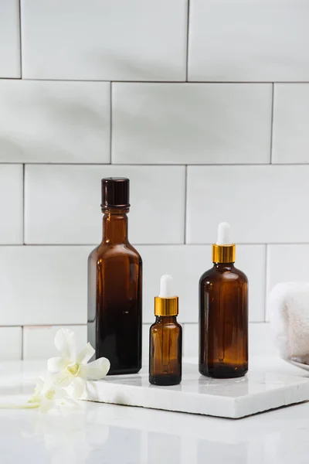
What's the biggest dimension of the small amber dropper bottle at x=224, y=314, in cm? Return JSON. -> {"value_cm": 14.6}
What does the white flower at x=76, y=364 measure across, in cm? Return JSON. -> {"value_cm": 5.6}
I'm wondering how far the white flower at x=76, y=364 is from the small amber dropper bottle at x=224, y=314. I need it in cm. Return JSON. -> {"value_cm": 14.7}
How much length does the tall amber glass bottle at x=116, y=285 have, in cm? Return JSON. -> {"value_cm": 18.7}
Can u tell how long the gold dropper cap at x=166, y=298 is
I need it in cm. Return JSON. -> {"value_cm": 3.7}
